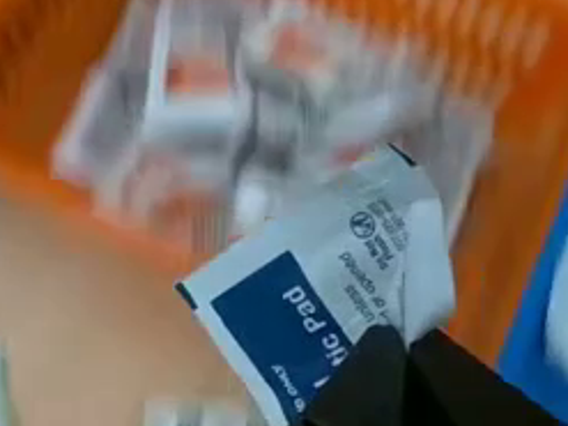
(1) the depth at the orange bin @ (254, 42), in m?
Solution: about 0.227 m
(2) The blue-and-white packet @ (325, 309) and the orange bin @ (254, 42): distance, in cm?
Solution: about 13.1 cm
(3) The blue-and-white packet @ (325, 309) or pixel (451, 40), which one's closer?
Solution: the blue-and-white packet @ (325, 309)
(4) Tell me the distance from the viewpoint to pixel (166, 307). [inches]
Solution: about 8.5 in
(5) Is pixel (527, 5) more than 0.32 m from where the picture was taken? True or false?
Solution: false
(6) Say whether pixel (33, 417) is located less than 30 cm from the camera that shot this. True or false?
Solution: true
